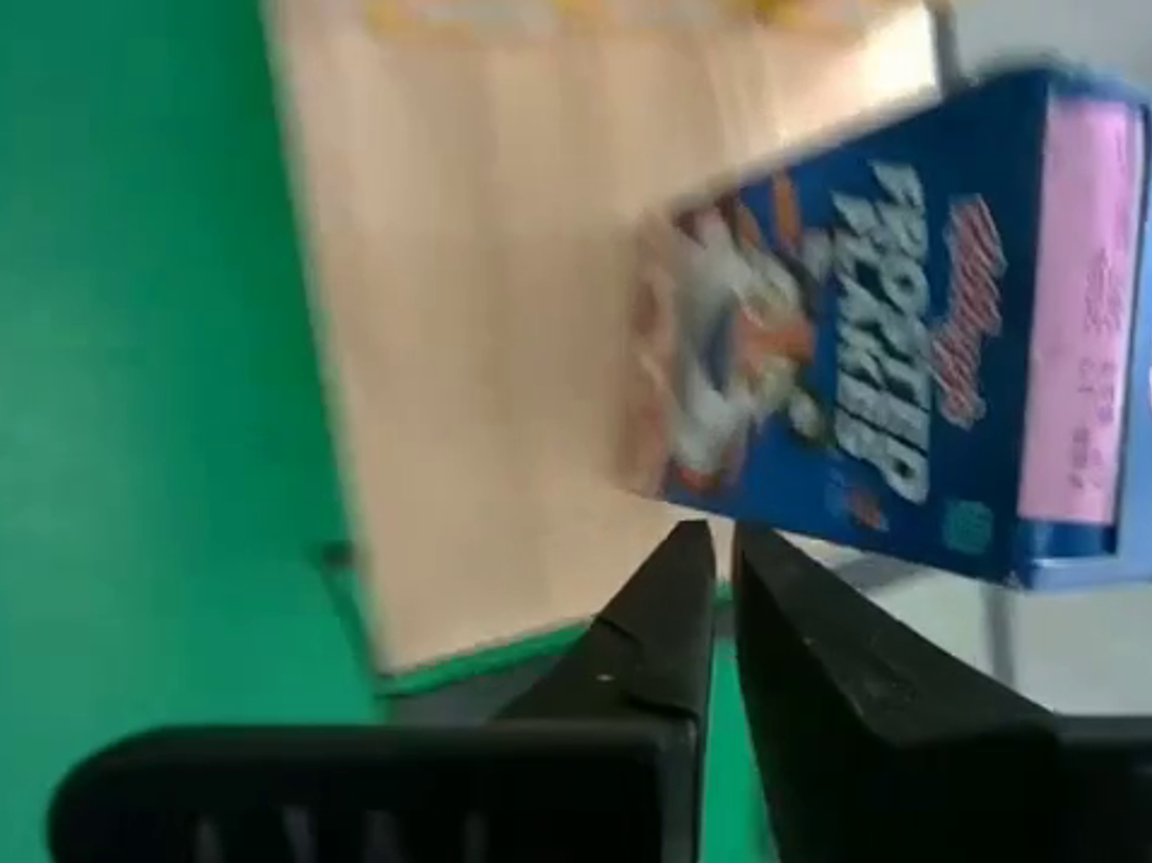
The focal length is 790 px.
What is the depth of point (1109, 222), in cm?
10.3
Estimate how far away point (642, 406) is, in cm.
20.1
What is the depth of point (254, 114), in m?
0.294
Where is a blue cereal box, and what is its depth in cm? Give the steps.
Position in the image: (921, 326)
Opposite edges: (899, 558), (939, 104)
Span in the image = sqrt((939 - 899)**2 + (558 - 104)**2) = 456 px
True span ~ 6.9 cm
Depth = focal length * true span / span in the image = 790 * 6.9 / 456 = 12.0 cm
